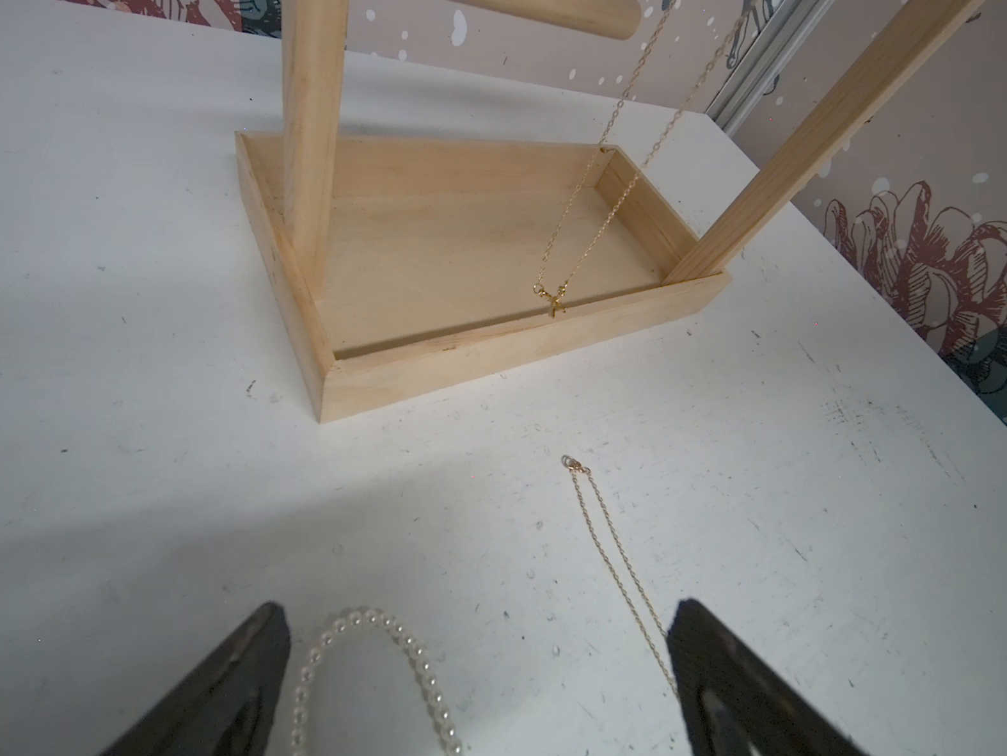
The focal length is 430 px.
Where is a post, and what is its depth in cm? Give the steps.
Location: (311, 73)
Edge pixels: (283, 143), (335, 147)
Apparent span = sqrt((335 - 283)^2 + (147 - 143)^2) = 52 px
Actual span ≈ 1.8 cm
Depth = focal length * actual span / apparent span = 430 * 1.8 / 52 = 14.9 cm
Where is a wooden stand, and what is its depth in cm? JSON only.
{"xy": [400, 230], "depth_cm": 27.9}
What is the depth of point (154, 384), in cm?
18.3
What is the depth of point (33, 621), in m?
0.134
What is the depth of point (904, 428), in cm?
36.1
